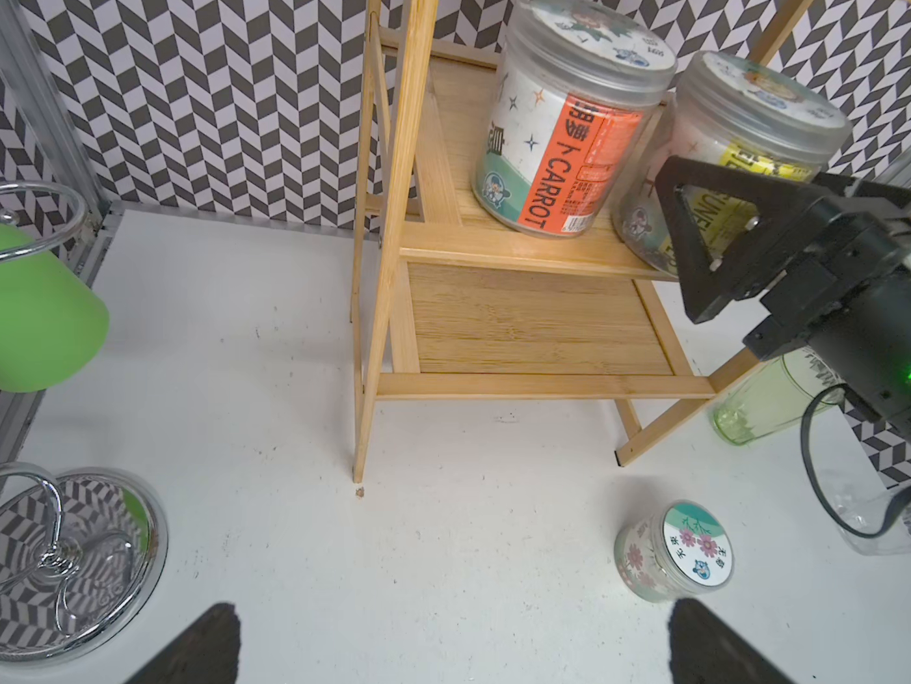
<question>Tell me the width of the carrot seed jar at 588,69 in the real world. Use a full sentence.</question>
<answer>Measured across, the carrot seed jar at 588,69 comes to 7.1 centimetres.</answer>
